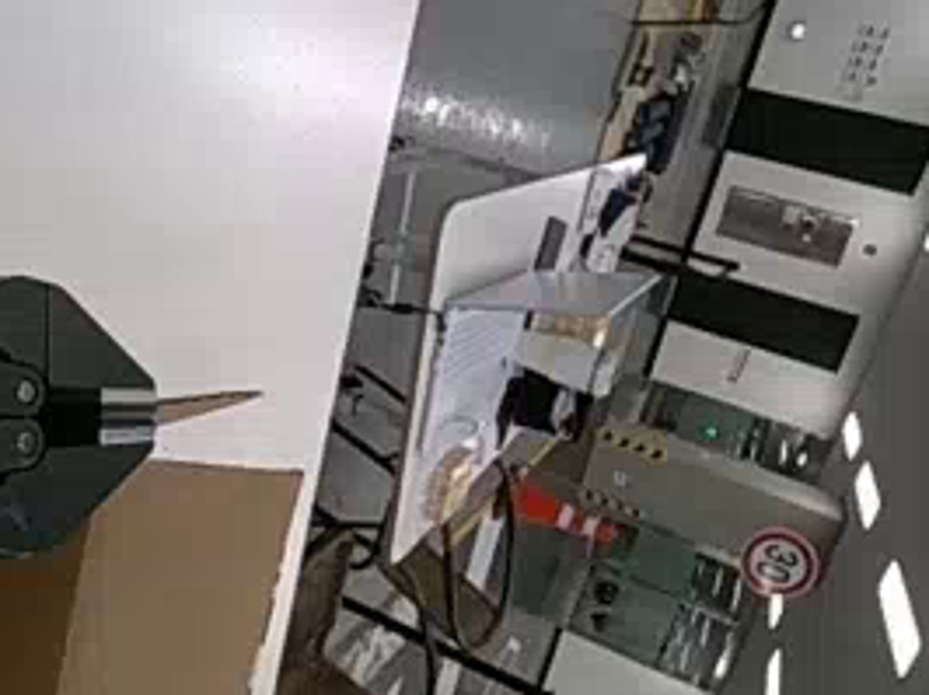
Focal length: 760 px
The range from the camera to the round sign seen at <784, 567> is 4.74 m.
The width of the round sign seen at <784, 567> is 0.43 m.
